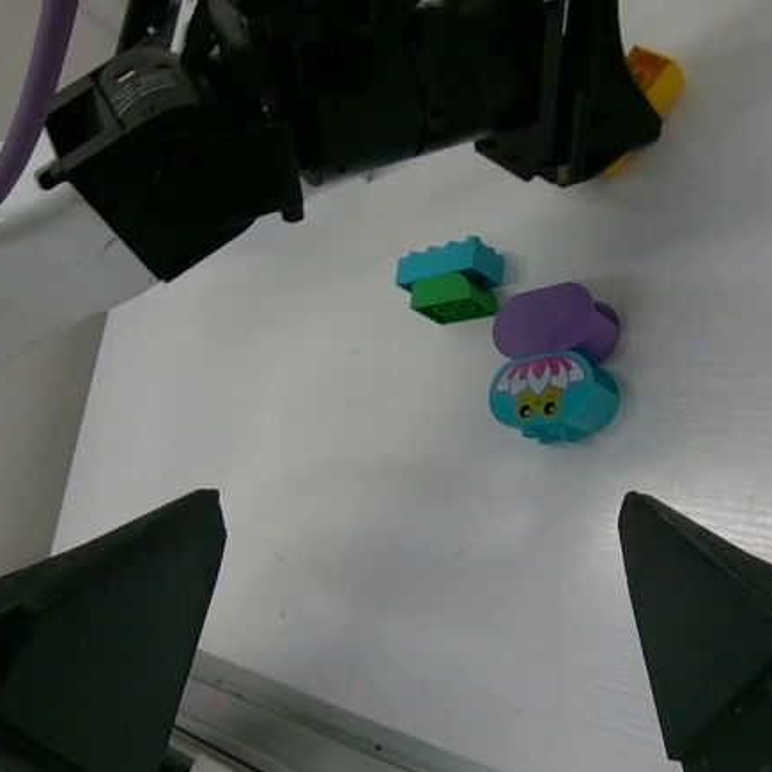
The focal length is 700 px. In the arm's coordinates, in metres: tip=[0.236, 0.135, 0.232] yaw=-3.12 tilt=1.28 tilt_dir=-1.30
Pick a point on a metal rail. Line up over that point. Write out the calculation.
Metal rail: at (395, 762)
Spot straight below the gripper: (747, 581)
Gap right in the image ≈ -0.215 m
Gap up in the image ≈ -0.093 m
Image right, in the arm's axes = (cos(yaw), sin(yaw)) = (cos(-3.12), sin(-3.12)) = (-1.000, -0.022)
Image up, in the arm's axes = (-sin(yaw), cos(yaw)) = (0.022, -1.000)
Move = gap right × image right + gap up × image up = -0.215 × (-1.000, -0.022) + (-0.093) × (0.022, -1.000) = (0.213, 0.098) m
Goal = tip + move = (0.236, 0.135) + (0.213, 0.098) = (0.449, 0.233) m
Distance to move = √(0.213² + 0.098²) = 0.234 m
Lined up already (within 0.02 m)? 0.234 ≥ 0.02, so no
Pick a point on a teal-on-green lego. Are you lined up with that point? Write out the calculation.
Teal-on-green lego: at (452, 285)
Spot straight below the gripper: (747, 581)
Gap right in the image ≈ -0.137 m
Gap up in the image ≈ 0.180 m
Image right, in the arm's axes = (cos(yaw), sin(yaw)) = (cos(-3.12), sin(-3.12)) = (-1.000, -0.022)
Image up, in the arm's axes = (-sin(yaw), cos(yaw)) = (0.022, -1.000)
Move = gap right × image right + gap up × image up = -0.137 × (-1.000, -0.022) + 0.180 × (0.022, -1.000) = (0.141, -0.177) m
Goal = tip + move = (0.236, 0.135) + (0.141, -0.177) = (0.377, -0.042) m
Distance to move = √(0.141² + (-0.177)²) = 0.226 m
Lined up (within 0.02 m)? 0.226 ≥ 0.02, so no
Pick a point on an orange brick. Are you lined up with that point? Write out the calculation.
Orange brick: at (654, 75)
Spot straight below the gripper: (747, 581)
Gap right in the image ≈ -0.004 m
Gap up in the image ≈ 0.264 m
Image right, in the arm's axes = (cos(yaw), sin(yaw)) = (cos(-3.12), sin(-3.12)) = (-1.000, -0.022)
Image up, in the arm's axes = (-sin(yaw), cos(yaw)) = (0.022, -1.000)
Move = gap right × image right + gap up × image up = -0.004 × (-1.000, -0.022) + 0.264 × (0.022, -1.000) = (0.010, -0.264) m
Goal = tip + move = (0.236, 0.135) + (0.010, -0.264) = (0.246, -0.129) m
Distance to move = √(0.010² + (-0.264)²) = 0.264 m
Lined up (within 0.02 m)? 0.264 ≥ 0.02, so no
